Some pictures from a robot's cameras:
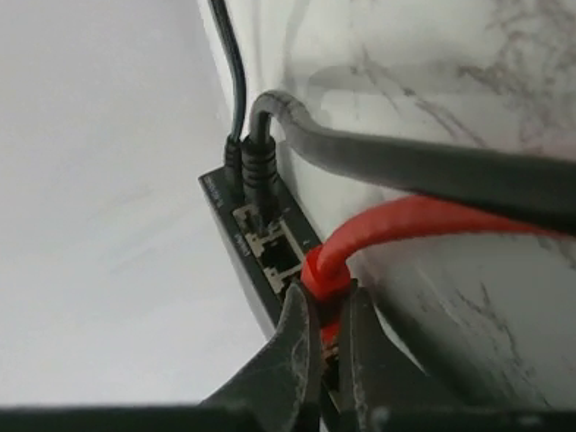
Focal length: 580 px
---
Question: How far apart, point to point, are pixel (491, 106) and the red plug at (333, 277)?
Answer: 74 mm

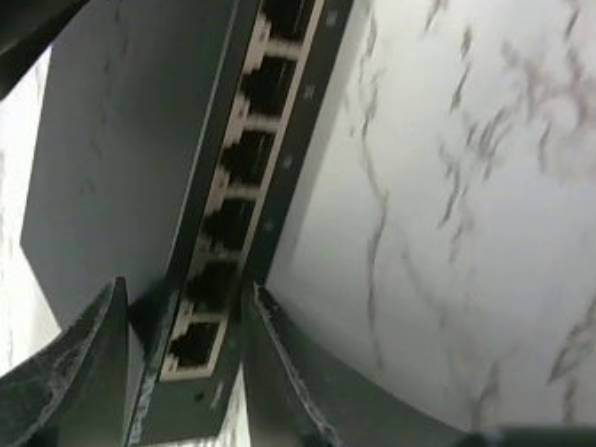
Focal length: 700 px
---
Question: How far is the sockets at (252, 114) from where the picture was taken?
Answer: 135 mm

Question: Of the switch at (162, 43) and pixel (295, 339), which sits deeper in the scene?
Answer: the switch at (162, 43)

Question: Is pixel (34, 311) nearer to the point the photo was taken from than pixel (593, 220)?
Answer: no

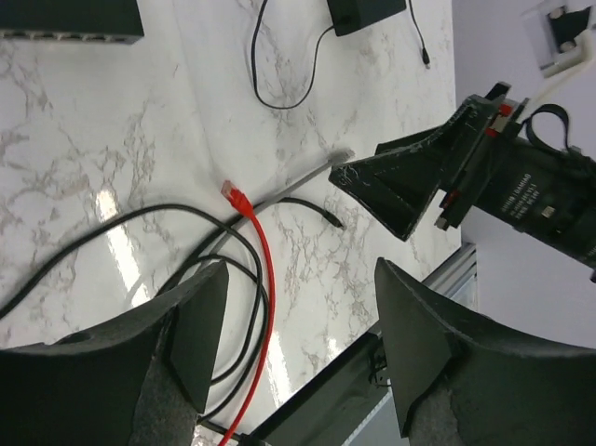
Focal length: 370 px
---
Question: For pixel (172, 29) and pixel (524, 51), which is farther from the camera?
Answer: pixel (524, 51)

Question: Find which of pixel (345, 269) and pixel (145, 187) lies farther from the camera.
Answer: pixel (345, 269)

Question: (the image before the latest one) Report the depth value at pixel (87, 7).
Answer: 178 mm

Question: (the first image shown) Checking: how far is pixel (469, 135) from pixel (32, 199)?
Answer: 235 mm

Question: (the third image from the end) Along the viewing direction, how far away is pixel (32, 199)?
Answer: 261 mm

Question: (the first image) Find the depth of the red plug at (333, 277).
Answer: 129 mm

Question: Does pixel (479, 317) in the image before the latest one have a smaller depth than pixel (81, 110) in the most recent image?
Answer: yes

